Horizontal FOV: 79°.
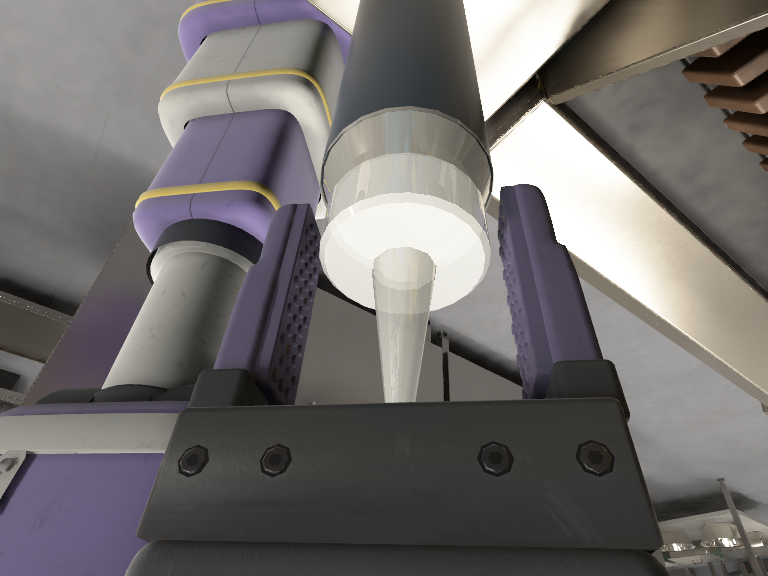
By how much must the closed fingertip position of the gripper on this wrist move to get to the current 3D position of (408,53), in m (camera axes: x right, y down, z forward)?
(0.001, -0.050, 0.008)

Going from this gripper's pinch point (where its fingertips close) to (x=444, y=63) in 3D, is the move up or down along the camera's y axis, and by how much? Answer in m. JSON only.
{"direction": "up", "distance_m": 0.047}

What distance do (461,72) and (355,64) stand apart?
34 mm

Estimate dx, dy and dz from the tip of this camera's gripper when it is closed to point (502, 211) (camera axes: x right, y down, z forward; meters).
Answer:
(0.024, 0.000, -0.012)

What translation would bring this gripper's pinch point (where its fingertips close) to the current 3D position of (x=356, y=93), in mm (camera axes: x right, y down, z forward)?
(-14, -36, 3)

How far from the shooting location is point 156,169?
4.763 feet

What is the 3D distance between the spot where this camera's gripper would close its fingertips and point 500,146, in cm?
20.2

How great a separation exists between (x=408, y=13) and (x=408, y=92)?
0.056 meters

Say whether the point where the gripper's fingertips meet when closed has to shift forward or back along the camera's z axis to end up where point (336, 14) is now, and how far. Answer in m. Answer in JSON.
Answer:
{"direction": "forward", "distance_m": 0.134}

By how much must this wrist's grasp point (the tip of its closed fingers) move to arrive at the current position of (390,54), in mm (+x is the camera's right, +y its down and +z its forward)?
(-4, -50, 9)

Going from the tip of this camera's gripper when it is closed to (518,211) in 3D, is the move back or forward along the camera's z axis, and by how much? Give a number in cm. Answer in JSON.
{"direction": "back", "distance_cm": 1.7}

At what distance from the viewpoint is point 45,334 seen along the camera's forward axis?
6.495 ft

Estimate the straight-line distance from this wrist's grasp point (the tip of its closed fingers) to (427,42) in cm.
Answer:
5.8

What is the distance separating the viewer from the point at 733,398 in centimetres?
234.5

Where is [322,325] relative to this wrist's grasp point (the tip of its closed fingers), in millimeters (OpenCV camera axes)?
(-210, 144, 1413)

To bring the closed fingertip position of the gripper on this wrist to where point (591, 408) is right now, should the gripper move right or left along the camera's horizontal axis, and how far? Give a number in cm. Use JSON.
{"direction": "right", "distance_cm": 2.4}

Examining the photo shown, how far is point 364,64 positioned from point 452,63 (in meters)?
0.027

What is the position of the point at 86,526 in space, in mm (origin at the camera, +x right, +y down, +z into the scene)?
(-156, 125, 243)

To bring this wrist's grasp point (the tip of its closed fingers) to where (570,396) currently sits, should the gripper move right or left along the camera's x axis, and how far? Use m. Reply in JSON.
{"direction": "right", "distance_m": 0.025}

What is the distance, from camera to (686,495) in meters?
3.468
